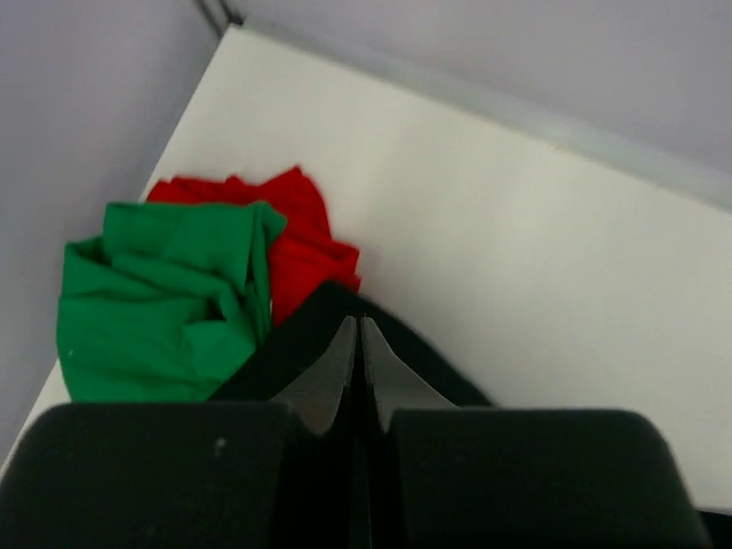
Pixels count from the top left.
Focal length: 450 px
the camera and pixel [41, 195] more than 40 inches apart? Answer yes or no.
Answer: no
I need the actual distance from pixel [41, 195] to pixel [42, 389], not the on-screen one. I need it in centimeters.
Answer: That's roughly 19.6 centimeters.
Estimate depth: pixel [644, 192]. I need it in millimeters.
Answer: 414 millimeters.
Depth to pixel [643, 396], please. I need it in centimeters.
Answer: Depth: 39.0 centimeters.
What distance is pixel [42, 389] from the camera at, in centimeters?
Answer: About 44.6 centimeters.
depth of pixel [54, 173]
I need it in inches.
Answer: Approximately 15.7 inches.
